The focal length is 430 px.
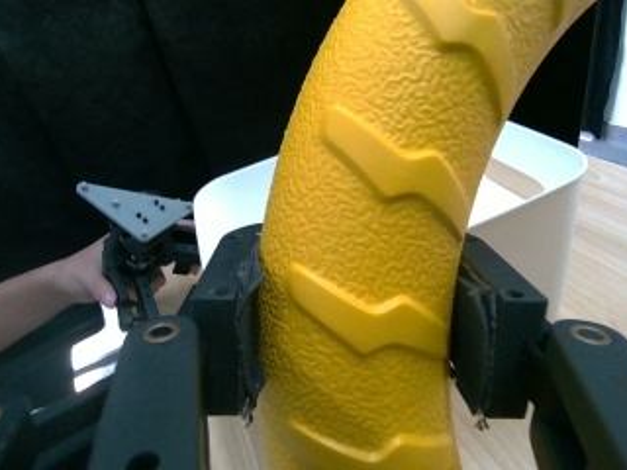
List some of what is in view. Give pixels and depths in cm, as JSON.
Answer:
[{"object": "yellow roller", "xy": [369, 245], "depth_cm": 7.4}]

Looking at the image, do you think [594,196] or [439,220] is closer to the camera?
[439,220]

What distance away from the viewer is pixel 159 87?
121.0cm

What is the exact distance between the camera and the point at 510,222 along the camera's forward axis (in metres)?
0.243

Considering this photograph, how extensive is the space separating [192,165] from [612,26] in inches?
59.62

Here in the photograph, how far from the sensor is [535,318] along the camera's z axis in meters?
0.073

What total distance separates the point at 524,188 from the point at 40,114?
3.992 feet

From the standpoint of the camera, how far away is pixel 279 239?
3.17 inches

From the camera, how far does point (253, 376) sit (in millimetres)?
80

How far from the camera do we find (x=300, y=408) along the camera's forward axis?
8.1 cm

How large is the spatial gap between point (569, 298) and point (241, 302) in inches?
14.76

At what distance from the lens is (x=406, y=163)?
0.232 feet

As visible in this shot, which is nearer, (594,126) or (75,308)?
(75,308)

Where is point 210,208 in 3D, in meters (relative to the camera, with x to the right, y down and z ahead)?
(-0.088, -0.023, 0.366)

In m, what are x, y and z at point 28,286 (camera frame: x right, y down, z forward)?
(-0.294, 0.054, 0.436)

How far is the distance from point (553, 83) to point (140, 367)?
154.9cm

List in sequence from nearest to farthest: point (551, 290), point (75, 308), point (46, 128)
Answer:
point (551, 290)
point (75, 308)
point (46, 128)

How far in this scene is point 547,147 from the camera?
303 mm
